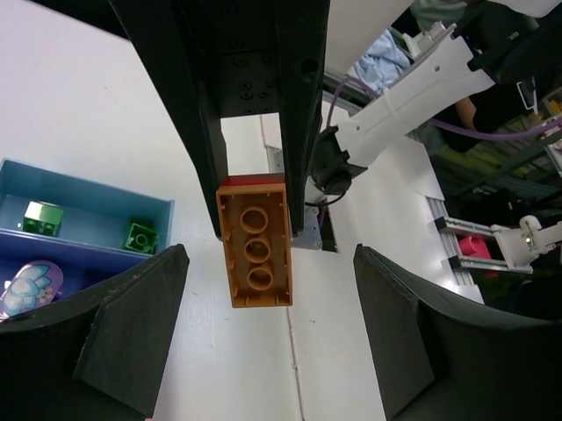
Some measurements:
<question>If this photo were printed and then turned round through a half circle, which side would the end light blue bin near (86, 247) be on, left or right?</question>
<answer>right</answer>
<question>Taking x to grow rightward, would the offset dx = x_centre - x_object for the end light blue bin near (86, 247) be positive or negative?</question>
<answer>positive</answer>
